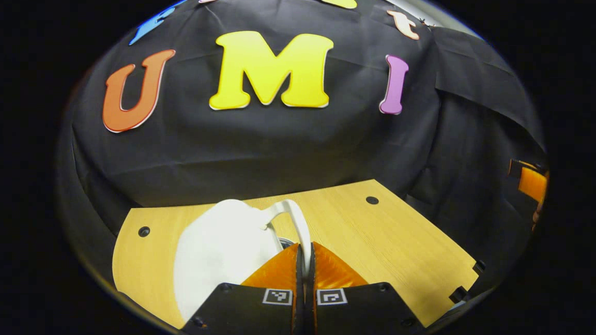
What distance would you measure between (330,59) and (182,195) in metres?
0.675

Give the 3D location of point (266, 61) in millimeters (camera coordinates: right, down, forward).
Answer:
(-90, -326, 352)

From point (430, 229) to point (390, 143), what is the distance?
43.4cm

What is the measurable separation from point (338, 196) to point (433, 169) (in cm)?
55.6

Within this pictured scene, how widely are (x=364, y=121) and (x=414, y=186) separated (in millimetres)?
525

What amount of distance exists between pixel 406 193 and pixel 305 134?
26.18 inches

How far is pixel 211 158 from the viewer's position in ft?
1.390

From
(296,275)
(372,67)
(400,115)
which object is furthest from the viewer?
(400,115)

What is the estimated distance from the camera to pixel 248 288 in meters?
0.060

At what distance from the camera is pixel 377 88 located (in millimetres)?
479

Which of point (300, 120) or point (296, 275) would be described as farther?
point (300, 120)

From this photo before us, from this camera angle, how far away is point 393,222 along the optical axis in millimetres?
452

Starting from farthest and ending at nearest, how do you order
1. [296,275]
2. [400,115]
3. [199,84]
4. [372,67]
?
[400,115], [372,67], [199,84], [296,275]

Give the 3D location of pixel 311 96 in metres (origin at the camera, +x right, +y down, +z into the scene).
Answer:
(0.038, -0.237, 0.441)

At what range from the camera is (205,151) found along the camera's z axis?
410mm

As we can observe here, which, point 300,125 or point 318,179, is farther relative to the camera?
point 318,179

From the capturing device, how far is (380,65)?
0.430 metres

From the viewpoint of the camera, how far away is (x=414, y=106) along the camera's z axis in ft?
1.768

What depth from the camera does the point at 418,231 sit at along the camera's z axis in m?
0.402

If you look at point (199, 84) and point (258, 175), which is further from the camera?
point (258, 175)

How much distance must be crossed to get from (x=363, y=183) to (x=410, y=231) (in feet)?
1.052

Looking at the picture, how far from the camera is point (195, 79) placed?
0.311 meters

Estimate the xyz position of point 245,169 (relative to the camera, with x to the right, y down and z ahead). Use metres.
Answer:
(-0.160, 0.007, 0.478)
